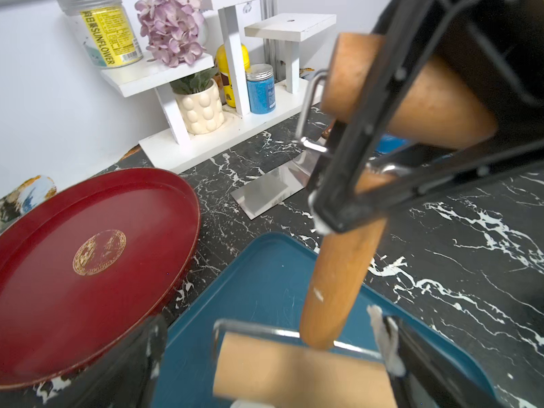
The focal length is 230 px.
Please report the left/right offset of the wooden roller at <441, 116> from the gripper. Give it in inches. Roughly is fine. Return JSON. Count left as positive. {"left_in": -2}
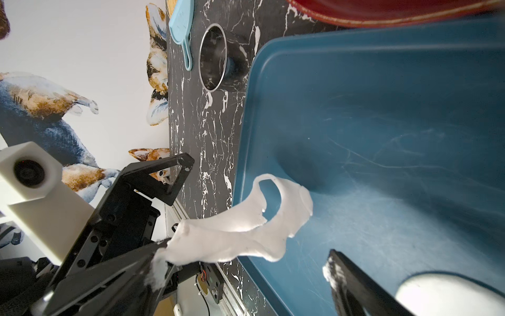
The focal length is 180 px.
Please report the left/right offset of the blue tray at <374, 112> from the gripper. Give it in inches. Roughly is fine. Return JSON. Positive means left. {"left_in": -4}
